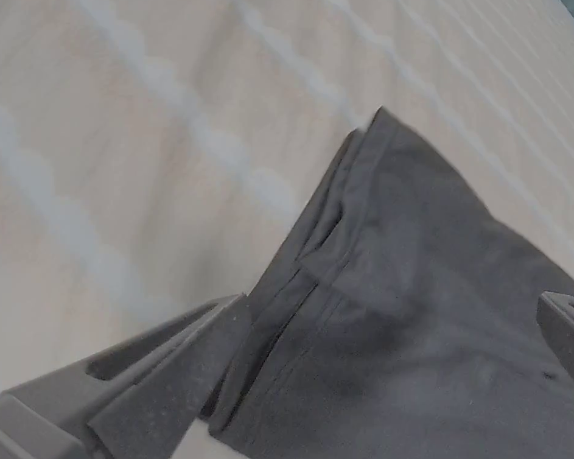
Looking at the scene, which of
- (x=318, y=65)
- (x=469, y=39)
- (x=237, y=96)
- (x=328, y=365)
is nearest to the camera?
(x=328, y=365)

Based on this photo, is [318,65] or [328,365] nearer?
[328,365]

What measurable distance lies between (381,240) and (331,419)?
87mm

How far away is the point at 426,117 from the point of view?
210mm

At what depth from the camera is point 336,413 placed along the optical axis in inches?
5.35

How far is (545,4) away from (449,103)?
729mm

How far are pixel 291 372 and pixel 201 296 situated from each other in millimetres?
48

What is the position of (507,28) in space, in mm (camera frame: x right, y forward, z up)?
(313, 320, 289)

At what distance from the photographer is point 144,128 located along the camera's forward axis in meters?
0.144

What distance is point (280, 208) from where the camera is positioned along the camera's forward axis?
0.160 m

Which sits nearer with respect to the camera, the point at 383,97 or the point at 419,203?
the point at 419,203

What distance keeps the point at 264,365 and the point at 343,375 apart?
0.116 ft

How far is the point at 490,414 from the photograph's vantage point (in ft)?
0.531

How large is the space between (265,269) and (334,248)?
0.108 ft

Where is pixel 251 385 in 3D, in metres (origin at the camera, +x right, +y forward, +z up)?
(-0.017, 0.131, -0.063)

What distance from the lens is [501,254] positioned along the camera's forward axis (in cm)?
18.7

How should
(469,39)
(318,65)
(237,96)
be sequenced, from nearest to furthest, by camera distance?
(237,96) → (318,65) → (469,39)

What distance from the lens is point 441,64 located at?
0.764 feet

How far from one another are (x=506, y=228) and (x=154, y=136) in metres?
0.234

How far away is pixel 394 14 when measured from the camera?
22.4 centimetres

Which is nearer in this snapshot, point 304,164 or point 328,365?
point 328,365

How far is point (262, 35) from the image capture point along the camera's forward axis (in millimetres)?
175

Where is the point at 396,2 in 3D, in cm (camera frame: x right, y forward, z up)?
(9.1, 22.9, 20.8)
